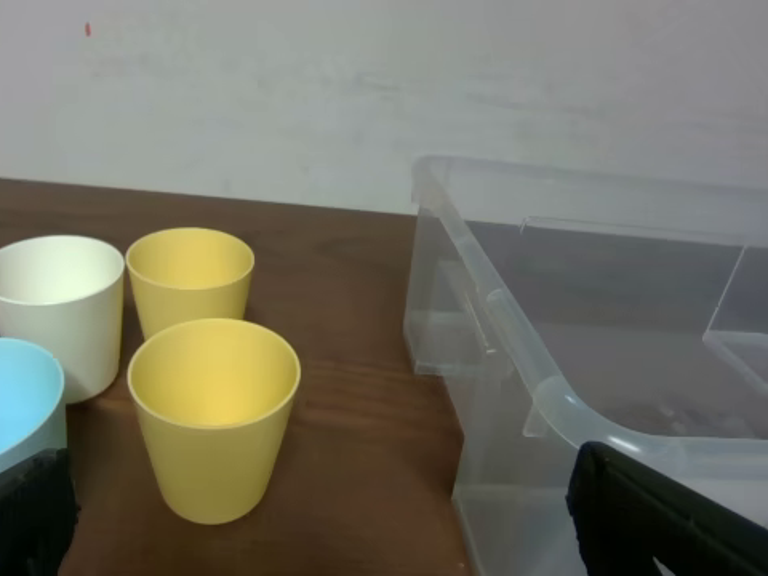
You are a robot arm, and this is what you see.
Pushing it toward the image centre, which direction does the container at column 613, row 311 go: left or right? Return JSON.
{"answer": "left"}
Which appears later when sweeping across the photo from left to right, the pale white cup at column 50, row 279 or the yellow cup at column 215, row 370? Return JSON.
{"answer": "the yellow cup"}
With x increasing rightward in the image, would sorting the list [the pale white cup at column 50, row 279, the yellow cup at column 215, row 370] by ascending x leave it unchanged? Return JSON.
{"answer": "yes"}
